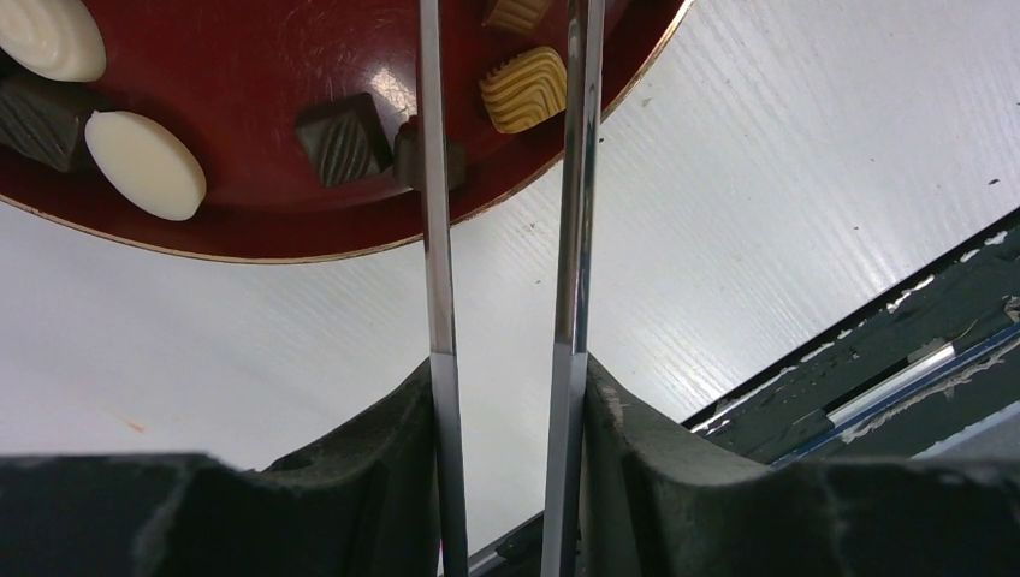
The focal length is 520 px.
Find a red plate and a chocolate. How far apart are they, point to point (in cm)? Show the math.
Red plate: pixel (221, 65), depth: about 17.4 cm
Chocolate: pixel (338, 126), depth: about 17.2 cm
Difference in the image plane: about 4.6 cm
Depth difference = 17.4 - 17.2 = 0.2 cm
Straight-line distance = sqrt(difference in the image plane^2 + depth difference^2) = sqrt(4.6^2 + 0.2^2) = 4.6 cm
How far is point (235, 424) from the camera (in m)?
0.261
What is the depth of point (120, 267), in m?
0.212
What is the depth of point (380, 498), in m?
0.063
